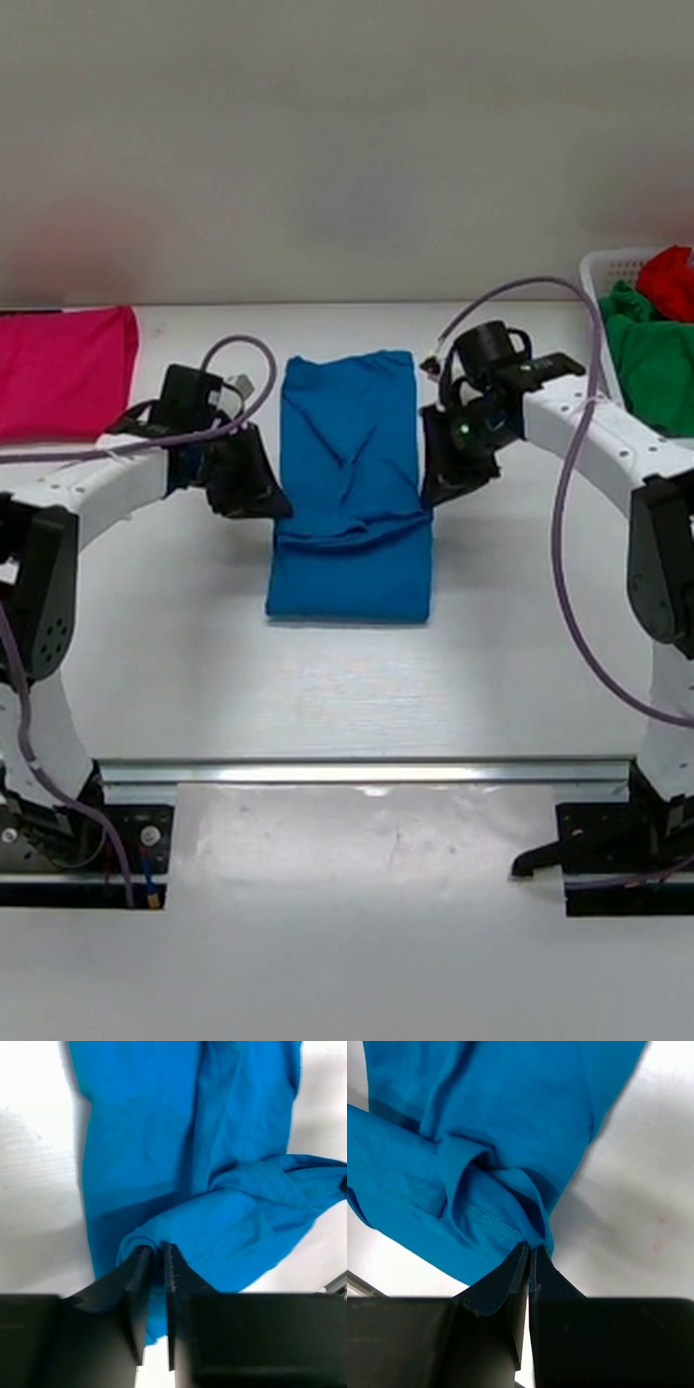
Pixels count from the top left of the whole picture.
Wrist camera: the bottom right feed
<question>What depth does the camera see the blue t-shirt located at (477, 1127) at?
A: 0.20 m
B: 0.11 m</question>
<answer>A</answer>
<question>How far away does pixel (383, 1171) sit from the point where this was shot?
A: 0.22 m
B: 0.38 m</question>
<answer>A</answer>
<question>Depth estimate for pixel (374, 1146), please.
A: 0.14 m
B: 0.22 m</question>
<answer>B</answer>
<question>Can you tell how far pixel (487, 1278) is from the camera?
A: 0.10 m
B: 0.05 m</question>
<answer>A</answer>
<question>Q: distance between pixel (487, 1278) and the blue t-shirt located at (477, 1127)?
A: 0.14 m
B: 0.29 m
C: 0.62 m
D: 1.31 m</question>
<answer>A</answer>
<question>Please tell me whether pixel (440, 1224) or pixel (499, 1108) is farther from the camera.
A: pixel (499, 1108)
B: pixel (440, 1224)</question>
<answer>B</answer>
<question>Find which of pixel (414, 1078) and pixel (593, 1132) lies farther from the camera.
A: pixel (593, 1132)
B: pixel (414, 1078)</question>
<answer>B</answer>
